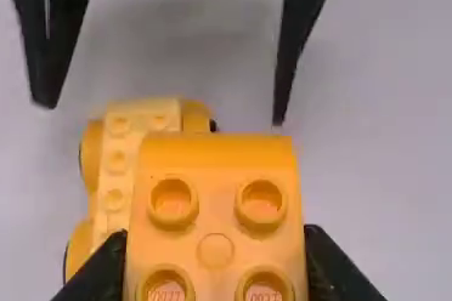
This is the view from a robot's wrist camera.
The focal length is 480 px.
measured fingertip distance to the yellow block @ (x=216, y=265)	10mm.
